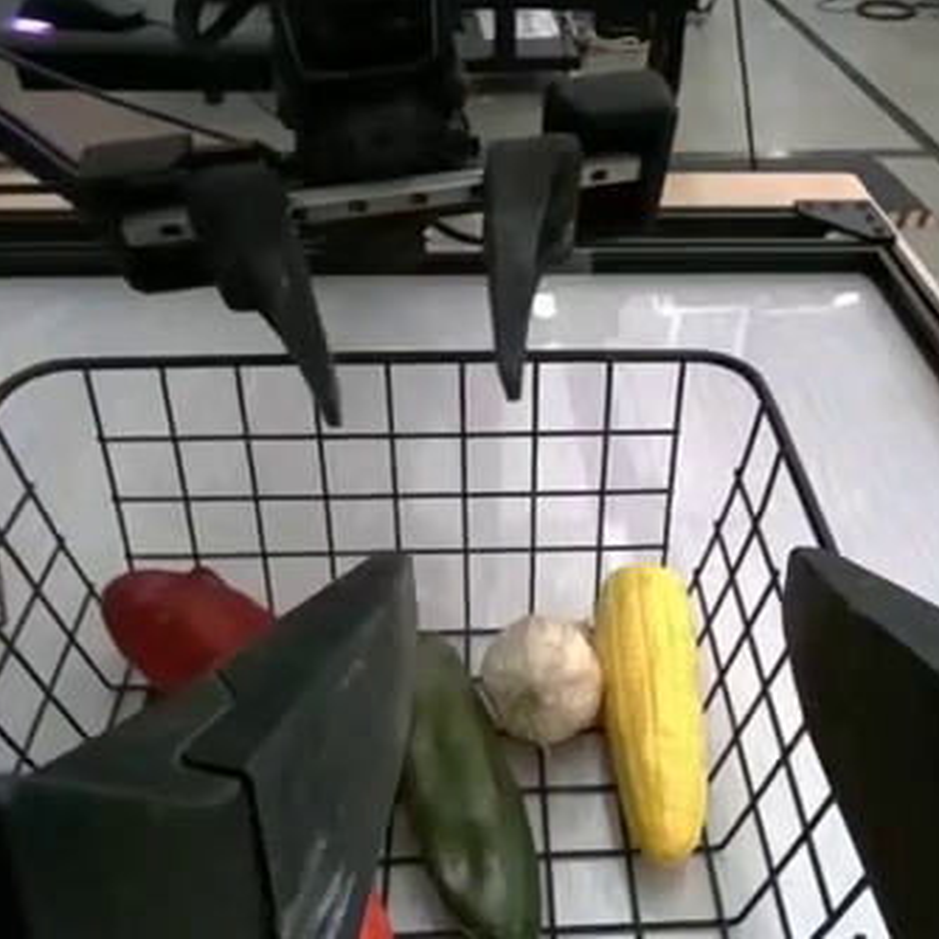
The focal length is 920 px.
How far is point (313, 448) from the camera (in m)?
0.50
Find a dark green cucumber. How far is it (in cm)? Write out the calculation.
Location: (459, 791)
Edges: (409, 813), (511, 774)
Apparent size = sqrt((511 - 409)**2 + (813 - 774)**2) = 109 px
Real size ~ 3.7 cm
Distance from the camera = focal length * real size / apparent size = 920 * 3.7 / 109 = 31.2 cm
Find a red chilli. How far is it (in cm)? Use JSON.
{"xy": [184, 619], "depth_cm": 33.1}
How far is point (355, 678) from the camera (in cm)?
8.0
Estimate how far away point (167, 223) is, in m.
0.29
